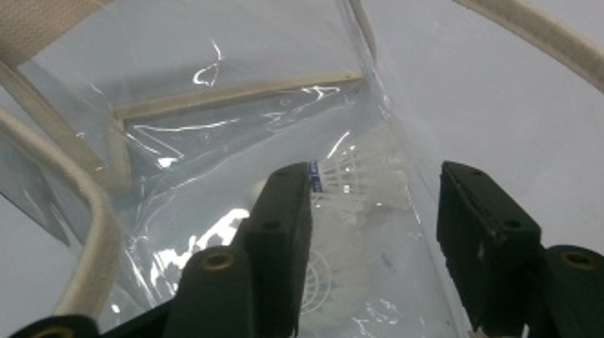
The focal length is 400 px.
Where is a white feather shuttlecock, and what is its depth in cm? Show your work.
Location: (337, 284)
Opposite edges: (331, 325), (345, 222)
Size in the image = sqrt((345 - 331)**2 + (325 - 222)**2) = 104 px
Actual size ~ 7.3 cm
Depth = focal length * actual size / size in the image = 400 * 7.3 / 104 = 28.1 cm
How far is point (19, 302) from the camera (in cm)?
23.5
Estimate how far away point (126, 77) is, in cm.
29.2
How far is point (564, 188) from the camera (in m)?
0.358
